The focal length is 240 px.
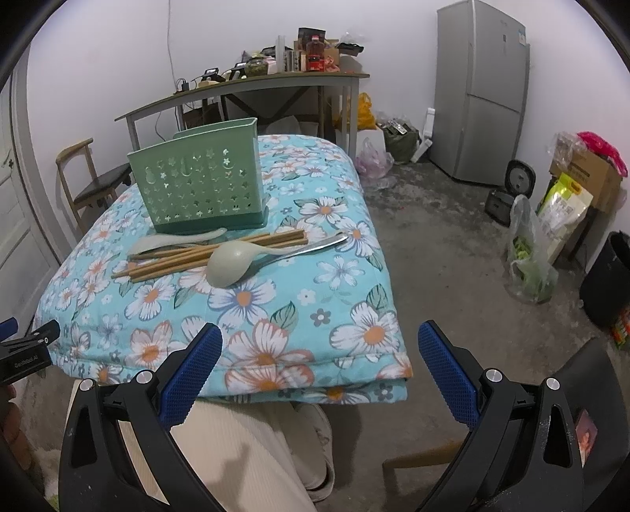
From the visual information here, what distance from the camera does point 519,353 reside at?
608 millimetres

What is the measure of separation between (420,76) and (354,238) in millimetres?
2215

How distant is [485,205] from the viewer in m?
1.307

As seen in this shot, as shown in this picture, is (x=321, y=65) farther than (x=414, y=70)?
No

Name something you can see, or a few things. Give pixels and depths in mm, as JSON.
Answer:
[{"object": "beige spoon", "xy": [230, 262], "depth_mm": 230}, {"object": "floral turquoise quilt", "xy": [276, 315], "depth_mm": 213}, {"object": "cluttered grey desk", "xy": [244, 86], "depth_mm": 733}, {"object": "grey refrigerator", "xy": [480, 94], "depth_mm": 1147}, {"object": "steel-handled utensil", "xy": [311, 248], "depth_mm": 276}]

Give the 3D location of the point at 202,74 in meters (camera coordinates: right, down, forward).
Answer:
(-1.089, -1.694, 1.535)

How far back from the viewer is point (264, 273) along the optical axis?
0.810 ft

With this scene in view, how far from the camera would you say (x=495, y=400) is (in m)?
0.049

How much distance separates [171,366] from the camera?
6.8cm

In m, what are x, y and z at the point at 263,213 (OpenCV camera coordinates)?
(-0.080, -0.063, 0.324)

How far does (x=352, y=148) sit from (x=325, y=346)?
920 millimetres

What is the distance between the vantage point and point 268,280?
0.790ft

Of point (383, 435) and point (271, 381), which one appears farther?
point (383, 435)

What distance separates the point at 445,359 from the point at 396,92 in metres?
2.306

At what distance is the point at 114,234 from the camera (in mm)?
318

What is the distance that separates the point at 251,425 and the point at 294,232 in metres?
0.219

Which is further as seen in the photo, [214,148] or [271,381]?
[214,148]

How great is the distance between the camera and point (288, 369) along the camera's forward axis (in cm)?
19.0
